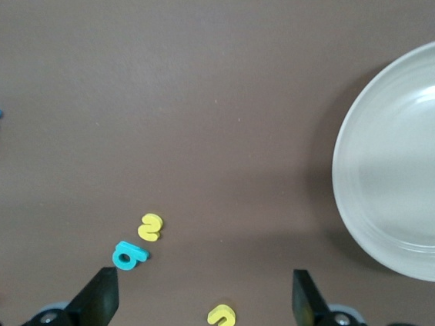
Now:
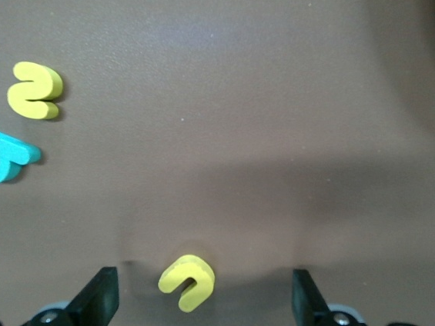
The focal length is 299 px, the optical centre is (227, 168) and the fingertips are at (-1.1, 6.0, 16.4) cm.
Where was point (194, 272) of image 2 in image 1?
[225, 314]
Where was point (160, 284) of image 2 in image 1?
[208, 320]
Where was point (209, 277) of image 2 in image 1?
[232, 316]
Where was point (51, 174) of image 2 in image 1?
[154, 264]
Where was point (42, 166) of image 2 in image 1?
[150, 260]
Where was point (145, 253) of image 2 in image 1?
[199, 305]
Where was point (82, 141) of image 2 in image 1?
[171, 248]
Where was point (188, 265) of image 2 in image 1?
[222, 310]
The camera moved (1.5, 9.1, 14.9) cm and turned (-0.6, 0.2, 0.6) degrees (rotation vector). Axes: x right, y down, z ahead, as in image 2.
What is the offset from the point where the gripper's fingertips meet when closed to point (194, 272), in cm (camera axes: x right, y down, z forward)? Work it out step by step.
Same point in image 1: (225, 314)
Lens distortion: small, but there's too little parallax to triangulate reliably
Estimated depth ≈ 14.5 cm
Right of the camera = (x - centre x) × depth / focal length = (194 - 227) × 14.5 / 299 = -1.6 cm
Down from the camera = (y - centre y) × depth / focal length = (272 - 168) × 14.5 / 299 = 5.0 cm
From the fingertips = (right, down, depth) - fingertips = (-1.6, 5.0, 14.5) - (-1.1, 6.0, 16.4) = (-0.5, -1.0, -1.9) cm
Would closing now pinch that exact spot? maybe
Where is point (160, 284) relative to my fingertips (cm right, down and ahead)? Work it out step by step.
Same point in image 1: (208, 320)
Lens distortion: small
With the camera's turn undone = (208, 320) rotated by (0.6, -0.2, -0.6) degrees = (209, 316)
Shift in x = 209 - 160 = 49 px
Pixels from centre = 209 - 227 = -18 px
Depth = (focal length × move right - pixels from centre × move ahead) / shift = (299 × 1.5 - (-18) × 14.9) / 49 = (448.5 - (-268.2)) / 49 = 716.7 / 49 = 14.6 cm
Right of the camera = (x - centre x) × depth / focal length = (160 - 227) × 14.6 / 299 = -3.3 cm
Down from the camera = (y - centre y) × depth / focal length = (284 - 168) × 14.6 / 299 = 5.7 cm
From the fingertips = (right, down, depth) - fingertips = (-3.3, 5.7, 14.6) - (-1.1, 6.0, 16.4) = (-2.2, -0.3, -1.8) cm
Would closing now pinch that exact spot? maybe
